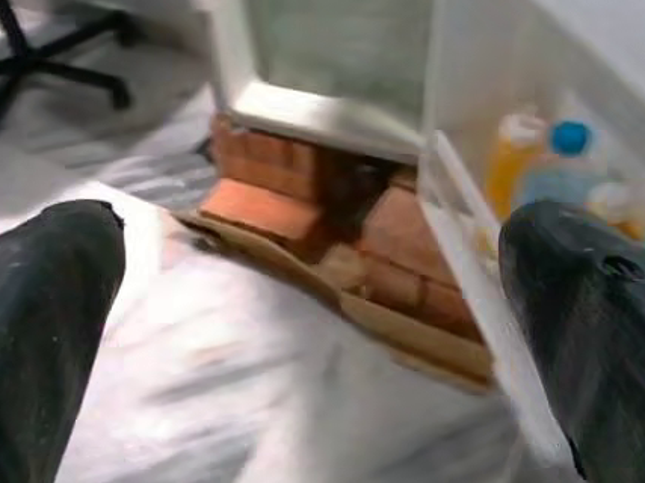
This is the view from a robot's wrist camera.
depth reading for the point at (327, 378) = 0.902m.
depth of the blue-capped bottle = 0.493m.
